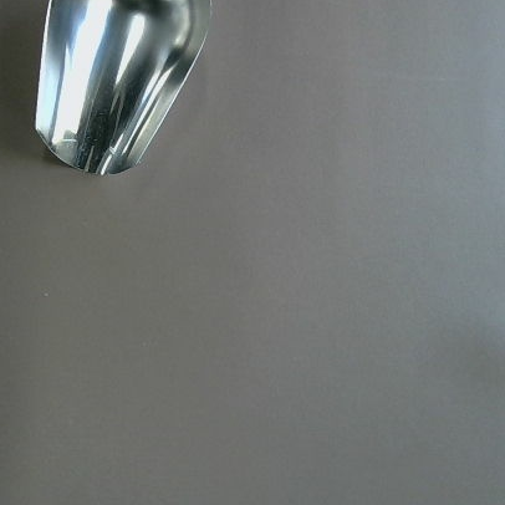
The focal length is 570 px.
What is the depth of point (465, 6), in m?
0.399
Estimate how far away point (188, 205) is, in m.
0.376
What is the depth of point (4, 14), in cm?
38.1
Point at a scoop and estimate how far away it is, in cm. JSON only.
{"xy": [121, 51], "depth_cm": 36.3}
